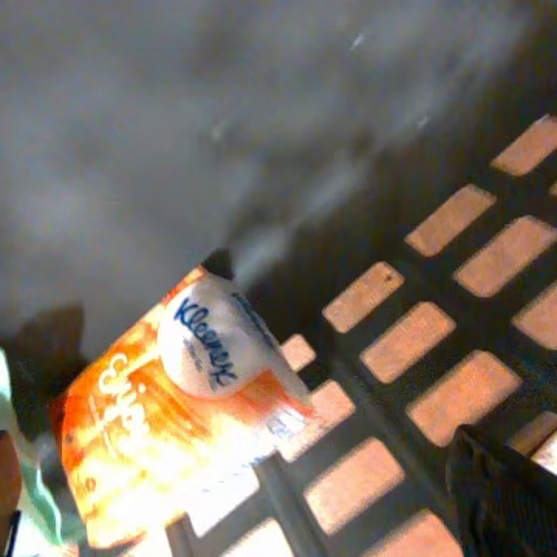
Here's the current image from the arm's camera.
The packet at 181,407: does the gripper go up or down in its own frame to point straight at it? down
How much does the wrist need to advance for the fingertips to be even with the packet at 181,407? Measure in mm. 41 millimeters
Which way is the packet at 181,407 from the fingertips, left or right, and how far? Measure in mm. left by 15 millimeters
